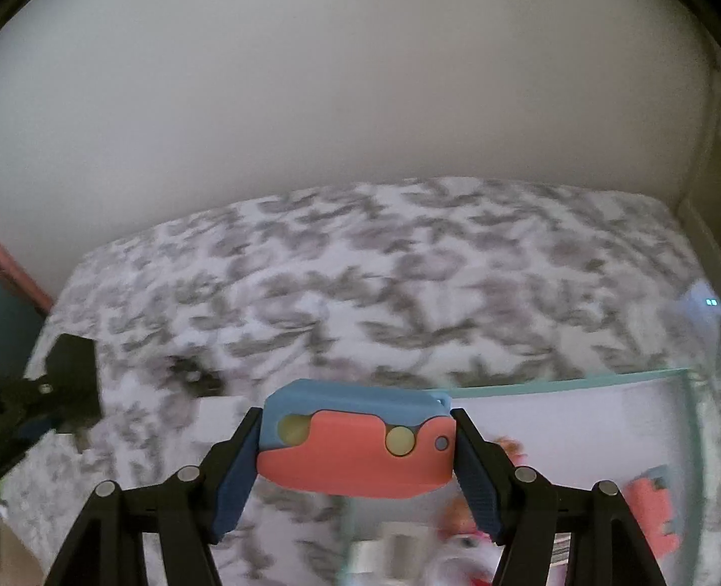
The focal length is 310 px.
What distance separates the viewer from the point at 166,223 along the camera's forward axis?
1.638ft

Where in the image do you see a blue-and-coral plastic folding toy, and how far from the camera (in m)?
[355,446], 0.092 m

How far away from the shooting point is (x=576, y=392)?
7.48 inches

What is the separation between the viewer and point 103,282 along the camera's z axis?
45.7cm

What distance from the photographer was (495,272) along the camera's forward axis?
27.5 centimetres

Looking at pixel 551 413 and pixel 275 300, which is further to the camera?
pixel 275 300

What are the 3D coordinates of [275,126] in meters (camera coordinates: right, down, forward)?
(-0.119, -0.241, 0.387)

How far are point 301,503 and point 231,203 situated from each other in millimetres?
474

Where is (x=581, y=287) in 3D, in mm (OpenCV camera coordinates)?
(213, -12, 244)

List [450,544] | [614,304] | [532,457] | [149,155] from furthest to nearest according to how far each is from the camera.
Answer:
1. [149,155]
2. [614,304]
3. [532,457]
4. [450,544]

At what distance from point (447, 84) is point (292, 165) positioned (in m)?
0.252

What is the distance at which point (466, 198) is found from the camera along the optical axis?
0.350m

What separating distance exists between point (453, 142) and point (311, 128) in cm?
19.4

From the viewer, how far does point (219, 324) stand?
30.9cm

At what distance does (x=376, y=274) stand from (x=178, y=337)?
0.773 ft

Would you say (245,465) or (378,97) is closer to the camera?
(245,465)

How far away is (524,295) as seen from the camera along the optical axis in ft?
0.829

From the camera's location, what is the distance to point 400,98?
13.42 inches
